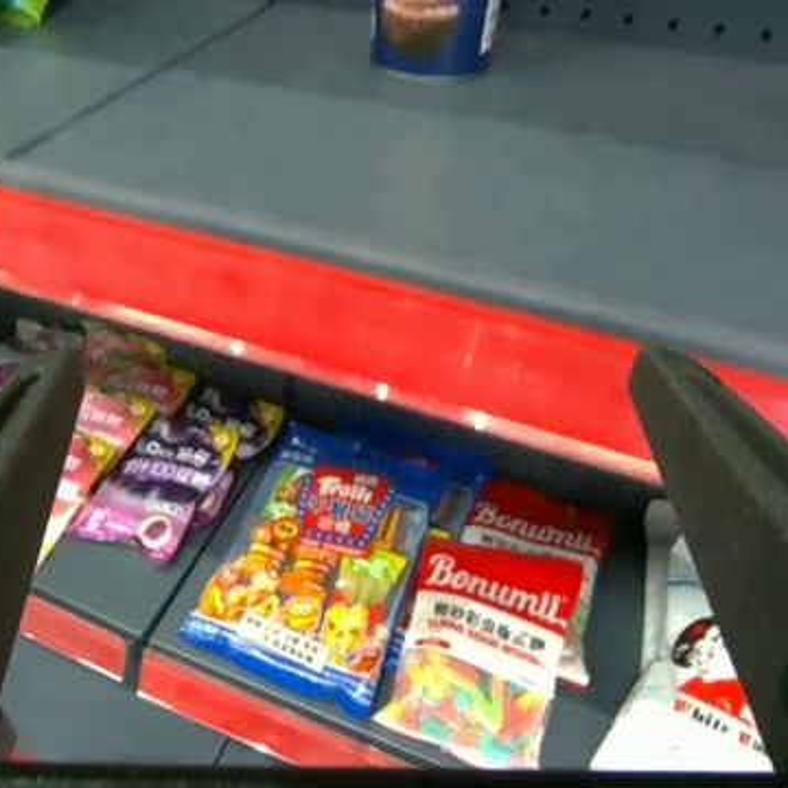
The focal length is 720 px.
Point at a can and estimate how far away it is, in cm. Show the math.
Position in the image: (427, 53)
Edge pixels: (373, 40), (493, 40)
Span in pixels = 493 - 373 = 120 px
True span ≈ 6.2 cm
Distance from the camera = focal length * true span / span in pixels = 720 * 6.2 / 120 = 37.2 cm
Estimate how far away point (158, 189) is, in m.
0.27
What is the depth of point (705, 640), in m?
0.53
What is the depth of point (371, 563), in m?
0.60
